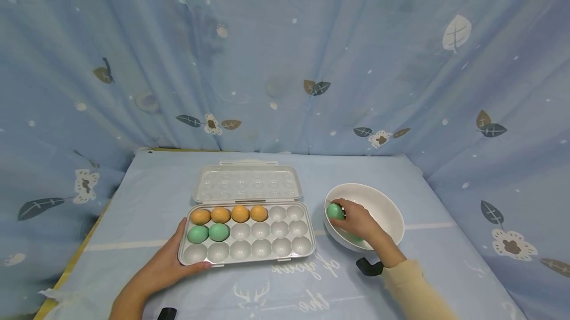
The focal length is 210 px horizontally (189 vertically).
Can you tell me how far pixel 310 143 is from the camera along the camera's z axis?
768mm

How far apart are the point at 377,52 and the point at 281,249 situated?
0.580 metres

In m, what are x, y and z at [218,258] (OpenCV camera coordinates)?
(-0.154, 0.244, 0.471)

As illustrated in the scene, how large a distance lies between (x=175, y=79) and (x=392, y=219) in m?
0.701

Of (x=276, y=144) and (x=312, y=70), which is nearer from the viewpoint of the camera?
(x=312, y=70)

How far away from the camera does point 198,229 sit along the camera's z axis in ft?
1.566

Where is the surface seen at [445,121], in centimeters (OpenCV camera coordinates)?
(52.7, -14.6, 70.0)

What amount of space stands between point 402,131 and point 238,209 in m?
0.644

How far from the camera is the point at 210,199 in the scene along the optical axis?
567mm

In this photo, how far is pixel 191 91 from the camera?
0.560 metres

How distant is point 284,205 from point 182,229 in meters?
0.257

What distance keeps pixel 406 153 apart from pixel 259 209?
26.10 inches

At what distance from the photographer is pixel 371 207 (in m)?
0.590

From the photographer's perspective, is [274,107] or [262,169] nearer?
[274,107]

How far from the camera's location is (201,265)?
0.426 metres

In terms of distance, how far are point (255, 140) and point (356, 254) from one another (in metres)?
0.481

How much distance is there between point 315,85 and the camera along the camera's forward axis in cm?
57.6

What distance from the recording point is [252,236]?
0.509m

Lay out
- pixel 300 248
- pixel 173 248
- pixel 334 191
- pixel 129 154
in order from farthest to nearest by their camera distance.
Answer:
pixel 129 154 → pixel 334 191 → pixel 300 248 → pixel 173 248

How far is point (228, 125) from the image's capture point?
2.163 feet

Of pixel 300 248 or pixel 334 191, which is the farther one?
pixel 334 191

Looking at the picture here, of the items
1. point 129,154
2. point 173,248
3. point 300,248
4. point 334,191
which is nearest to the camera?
point 173,248

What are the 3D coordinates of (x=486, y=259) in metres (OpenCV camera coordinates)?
(0.539, 0.297, 0.567)
